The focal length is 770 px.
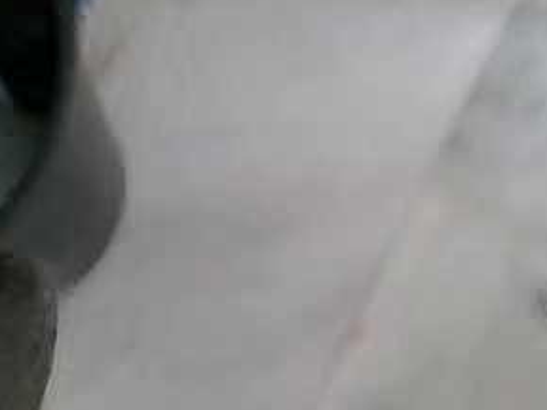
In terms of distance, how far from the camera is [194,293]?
684mm

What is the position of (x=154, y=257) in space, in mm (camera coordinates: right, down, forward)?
(-109, 47, 690)

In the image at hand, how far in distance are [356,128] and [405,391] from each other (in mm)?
234

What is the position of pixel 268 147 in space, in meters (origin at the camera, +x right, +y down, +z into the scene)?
(-0.007, -0.053, 0.702)

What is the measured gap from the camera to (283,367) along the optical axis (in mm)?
670

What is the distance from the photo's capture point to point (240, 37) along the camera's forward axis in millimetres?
720

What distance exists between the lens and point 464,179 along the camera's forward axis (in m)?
0.69

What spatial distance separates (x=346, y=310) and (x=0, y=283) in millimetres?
607

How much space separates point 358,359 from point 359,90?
0.787 feet

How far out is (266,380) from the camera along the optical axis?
66.9cm

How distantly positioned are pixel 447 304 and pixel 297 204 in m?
0.15

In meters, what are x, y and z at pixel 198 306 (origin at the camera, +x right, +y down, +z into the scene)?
(-0.069, 0.090, 0.682)

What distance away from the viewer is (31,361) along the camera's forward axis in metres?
0.09

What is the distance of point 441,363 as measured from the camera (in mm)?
668

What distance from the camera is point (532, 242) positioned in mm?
685

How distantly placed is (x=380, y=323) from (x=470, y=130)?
18.9cm

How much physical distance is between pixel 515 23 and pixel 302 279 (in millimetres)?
299

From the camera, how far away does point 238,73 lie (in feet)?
2.34
